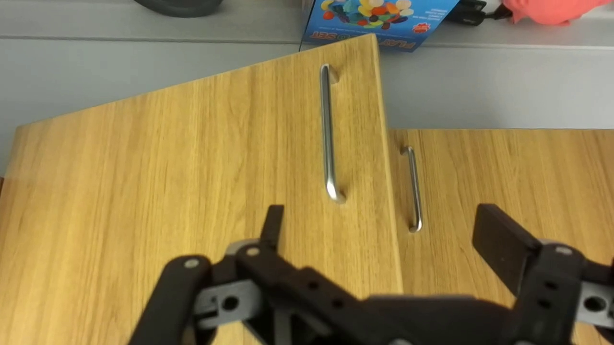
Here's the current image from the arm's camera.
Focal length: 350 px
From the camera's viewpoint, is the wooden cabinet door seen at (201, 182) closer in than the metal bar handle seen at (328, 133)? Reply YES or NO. NO
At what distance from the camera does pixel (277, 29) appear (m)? 0.911 metres
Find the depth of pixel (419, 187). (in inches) 17.8 inches
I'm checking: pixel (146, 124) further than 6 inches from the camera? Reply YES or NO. YES
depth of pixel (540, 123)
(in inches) 34.9 inches
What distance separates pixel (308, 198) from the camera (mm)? 280 millimetres
